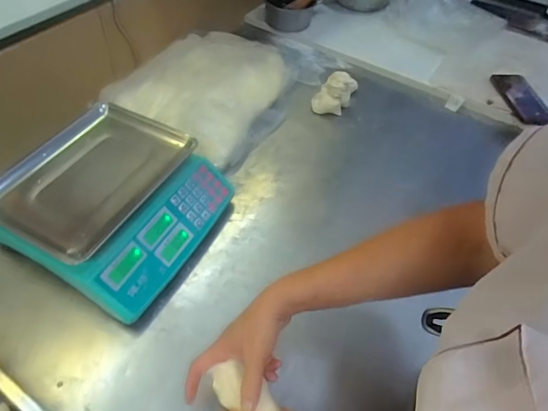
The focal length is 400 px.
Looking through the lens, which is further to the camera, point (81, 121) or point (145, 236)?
point (81, 121)

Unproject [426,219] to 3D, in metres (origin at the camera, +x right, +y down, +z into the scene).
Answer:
(0.148, 0.013, 0.395)

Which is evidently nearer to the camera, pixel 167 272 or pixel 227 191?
pixel 167 272

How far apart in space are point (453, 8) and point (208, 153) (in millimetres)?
671

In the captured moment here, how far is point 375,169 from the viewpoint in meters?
0.772

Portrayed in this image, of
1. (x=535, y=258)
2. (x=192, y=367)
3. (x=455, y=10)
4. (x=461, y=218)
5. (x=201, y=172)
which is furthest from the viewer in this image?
(x=455, y=10)

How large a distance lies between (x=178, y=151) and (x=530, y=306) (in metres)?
0.510

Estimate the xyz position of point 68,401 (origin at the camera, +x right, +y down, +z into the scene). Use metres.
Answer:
(-0.248, 0.236, 0.470)

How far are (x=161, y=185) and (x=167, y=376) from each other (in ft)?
0.875

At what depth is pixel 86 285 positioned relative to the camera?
50.6 cm

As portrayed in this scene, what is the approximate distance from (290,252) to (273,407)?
0.845ft

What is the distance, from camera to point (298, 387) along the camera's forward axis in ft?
1.696

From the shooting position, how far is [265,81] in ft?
2.772

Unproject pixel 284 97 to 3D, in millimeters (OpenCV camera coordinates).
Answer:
(21, -231, 867)

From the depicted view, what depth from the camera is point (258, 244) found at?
25.46 inches

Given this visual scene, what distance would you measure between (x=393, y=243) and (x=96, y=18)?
2.146 feet

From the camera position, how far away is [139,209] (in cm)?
56.4

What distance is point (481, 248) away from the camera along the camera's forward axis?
37.4 cm

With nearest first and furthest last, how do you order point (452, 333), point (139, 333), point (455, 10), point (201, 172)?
1. point (452, 333)
2. point (139, 333)
3. point (201, 172)
4. point (455, 10)

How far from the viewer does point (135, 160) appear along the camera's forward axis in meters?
0.620

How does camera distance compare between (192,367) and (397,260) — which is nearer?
(397,260)

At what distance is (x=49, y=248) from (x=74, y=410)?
0.195 m

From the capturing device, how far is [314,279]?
427 mm
